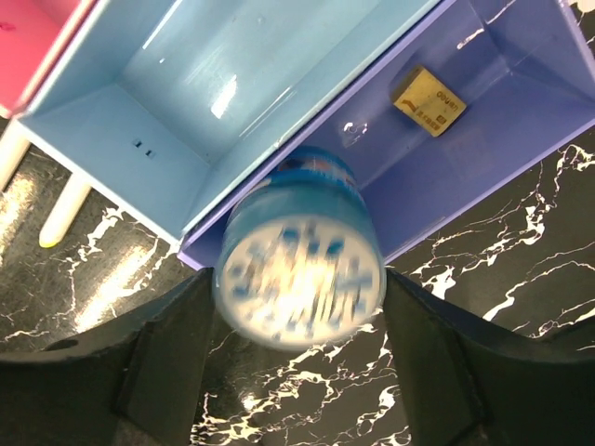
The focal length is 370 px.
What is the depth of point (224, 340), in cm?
30.7
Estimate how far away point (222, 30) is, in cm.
17.9
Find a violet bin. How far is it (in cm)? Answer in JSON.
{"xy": [507, 88], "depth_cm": 17.6}
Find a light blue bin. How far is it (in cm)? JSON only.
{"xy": [231, 84], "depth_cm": 19.2}
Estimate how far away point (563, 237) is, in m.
0.25
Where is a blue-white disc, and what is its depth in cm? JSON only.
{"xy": [299, 246], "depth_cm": 11.2}
